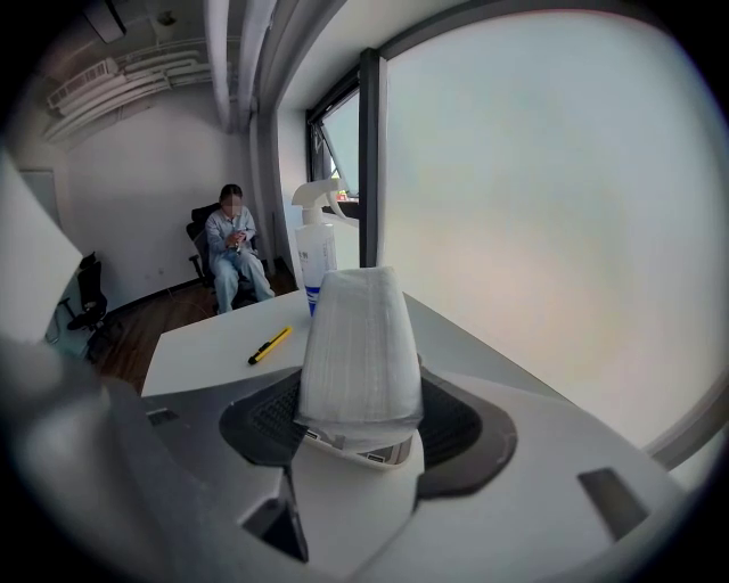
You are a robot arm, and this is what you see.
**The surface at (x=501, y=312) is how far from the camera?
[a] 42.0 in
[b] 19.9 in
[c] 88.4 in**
[b]

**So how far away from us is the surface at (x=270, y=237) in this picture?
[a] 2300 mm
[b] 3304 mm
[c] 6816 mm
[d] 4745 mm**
[a]

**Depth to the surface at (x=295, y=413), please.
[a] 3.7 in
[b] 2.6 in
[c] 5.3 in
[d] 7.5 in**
[b]

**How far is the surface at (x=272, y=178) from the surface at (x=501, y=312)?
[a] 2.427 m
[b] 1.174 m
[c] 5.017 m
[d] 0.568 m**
[a]

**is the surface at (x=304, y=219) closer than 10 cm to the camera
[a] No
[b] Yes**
[a]

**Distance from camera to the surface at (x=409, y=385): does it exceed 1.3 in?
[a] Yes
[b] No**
[a]

